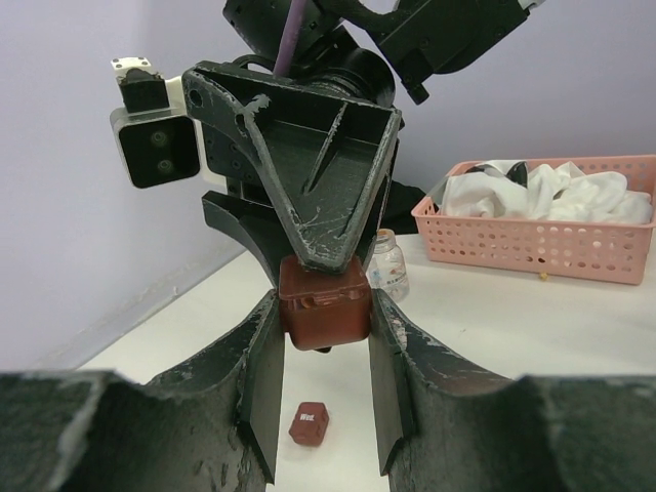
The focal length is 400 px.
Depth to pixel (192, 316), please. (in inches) ~25.6in
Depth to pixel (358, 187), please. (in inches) ~6.0in
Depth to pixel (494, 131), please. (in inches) ~27.9in
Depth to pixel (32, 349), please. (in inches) ~23.3in
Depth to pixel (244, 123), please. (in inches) ~6.8in
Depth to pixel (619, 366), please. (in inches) ~14.7in
